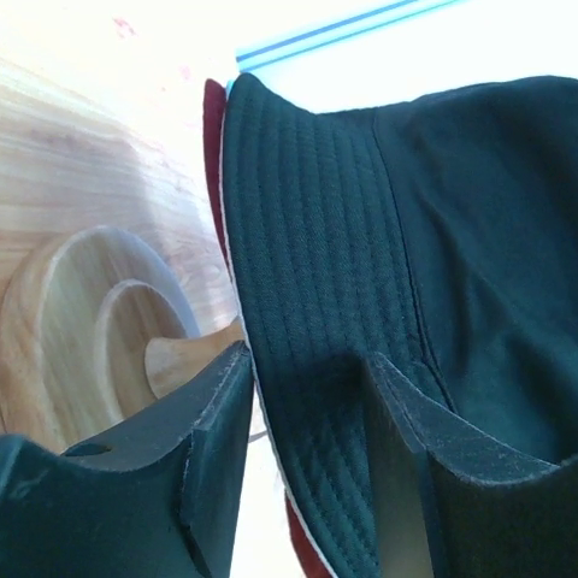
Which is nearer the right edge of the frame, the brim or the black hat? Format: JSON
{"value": "the black hat"}
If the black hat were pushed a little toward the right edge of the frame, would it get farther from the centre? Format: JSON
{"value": "yes"}
